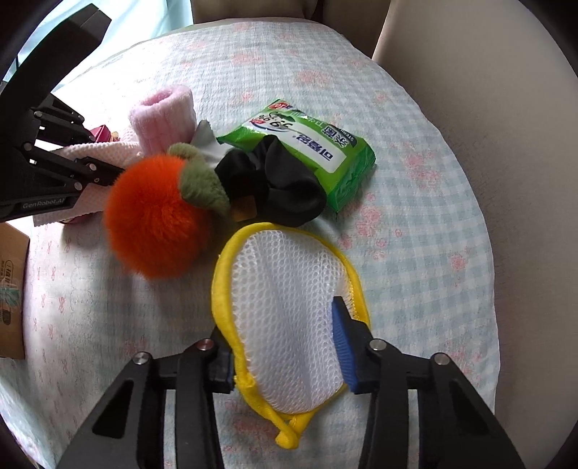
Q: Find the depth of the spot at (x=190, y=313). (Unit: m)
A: Maybe 0.118 m.
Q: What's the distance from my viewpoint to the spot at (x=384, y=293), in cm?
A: I'd say 12.9 cm.
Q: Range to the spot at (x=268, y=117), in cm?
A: I'd say 13.6 cm.
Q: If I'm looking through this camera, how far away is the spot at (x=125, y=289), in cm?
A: It's about 12.1 cm away.
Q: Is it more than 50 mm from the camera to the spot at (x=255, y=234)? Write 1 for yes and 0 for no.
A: 1
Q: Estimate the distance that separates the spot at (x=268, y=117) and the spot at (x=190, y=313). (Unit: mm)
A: About 139 mm apart.
